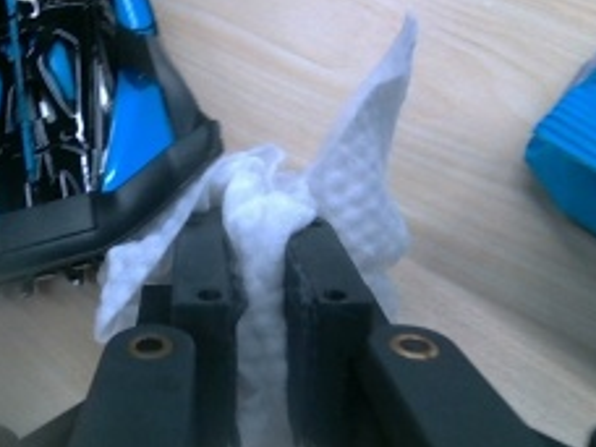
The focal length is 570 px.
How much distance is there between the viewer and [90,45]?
4.54 inches

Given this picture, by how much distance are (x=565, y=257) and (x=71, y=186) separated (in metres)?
0.102

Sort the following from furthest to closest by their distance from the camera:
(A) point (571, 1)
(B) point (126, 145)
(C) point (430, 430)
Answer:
(A) point (571, 1)
(B) point (126, 145)
(C) point (430, 430)

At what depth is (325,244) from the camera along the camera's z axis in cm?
8.2

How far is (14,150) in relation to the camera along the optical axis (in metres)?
0.101

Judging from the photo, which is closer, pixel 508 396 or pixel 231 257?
pixel 231 257

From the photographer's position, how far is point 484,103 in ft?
0.502

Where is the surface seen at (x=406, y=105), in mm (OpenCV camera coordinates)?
(27, -30, 152)

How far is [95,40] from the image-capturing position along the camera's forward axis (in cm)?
11.7

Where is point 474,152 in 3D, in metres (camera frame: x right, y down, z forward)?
(0.041, -0.017, 0.144)

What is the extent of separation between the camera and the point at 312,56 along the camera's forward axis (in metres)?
0.161

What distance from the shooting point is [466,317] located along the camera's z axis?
12.1 cm

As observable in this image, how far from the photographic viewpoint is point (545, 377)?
115mm

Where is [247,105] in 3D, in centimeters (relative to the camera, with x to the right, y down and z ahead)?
(-1.4, -3.1, 15.0)

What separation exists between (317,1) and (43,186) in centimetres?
11.0

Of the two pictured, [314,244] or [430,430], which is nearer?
[430,430]

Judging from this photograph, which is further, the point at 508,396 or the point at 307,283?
the point at 508,396

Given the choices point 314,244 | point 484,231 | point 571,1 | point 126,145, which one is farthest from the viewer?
point 571,1

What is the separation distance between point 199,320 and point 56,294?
0.064 metres

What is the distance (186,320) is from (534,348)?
78 mm

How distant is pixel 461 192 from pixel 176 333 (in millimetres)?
92

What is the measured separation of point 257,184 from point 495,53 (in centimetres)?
10.2

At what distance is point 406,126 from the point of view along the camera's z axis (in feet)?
0.485
